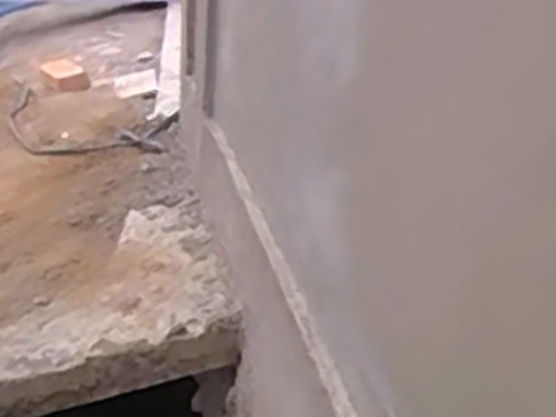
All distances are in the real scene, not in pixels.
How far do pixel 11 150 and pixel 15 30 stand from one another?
1316mm

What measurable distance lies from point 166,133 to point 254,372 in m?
0.746

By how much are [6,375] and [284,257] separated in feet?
1.289

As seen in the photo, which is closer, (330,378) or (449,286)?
(449,286)

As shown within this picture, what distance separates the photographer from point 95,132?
5.677ft

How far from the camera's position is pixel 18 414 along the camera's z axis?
1135mm

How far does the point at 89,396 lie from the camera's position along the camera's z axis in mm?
1138

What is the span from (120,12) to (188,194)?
1.342 m

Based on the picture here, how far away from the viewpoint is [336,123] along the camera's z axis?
0.808 metres

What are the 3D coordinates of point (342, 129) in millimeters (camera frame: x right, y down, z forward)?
(52, -64, 792)

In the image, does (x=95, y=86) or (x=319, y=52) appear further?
(x=95, y=86)

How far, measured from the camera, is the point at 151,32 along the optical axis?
8.803 ft

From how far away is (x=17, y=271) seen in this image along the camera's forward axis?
1352 mm

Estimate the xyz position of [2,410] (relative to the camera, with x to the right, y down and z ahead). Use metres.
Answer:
(-0.330, 0.241, 1.120)

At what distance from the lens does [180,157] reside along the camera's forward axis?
5.415 feet

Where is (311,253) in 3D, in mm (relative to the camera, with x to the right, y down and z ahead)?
(31, 41, 883)

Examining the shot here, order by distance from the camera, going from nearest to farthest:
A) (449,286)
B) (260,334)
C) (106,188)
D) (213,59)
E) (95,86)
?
(449,286), (260,334), (213,59), (106,188), (95,86)

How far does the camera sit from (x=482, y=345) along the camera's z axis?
0.527 meters

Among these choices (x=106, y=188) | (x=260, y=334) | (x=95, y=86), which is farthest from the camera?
(x=95, y=86)

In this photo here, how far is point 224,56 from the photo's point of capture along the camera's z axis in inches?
53.37

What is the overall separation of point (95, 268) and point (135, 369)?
231 mm

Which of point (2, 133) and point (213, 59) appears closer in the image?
point (213, 59)

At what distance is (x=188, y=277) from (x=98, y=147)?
1.592 ft
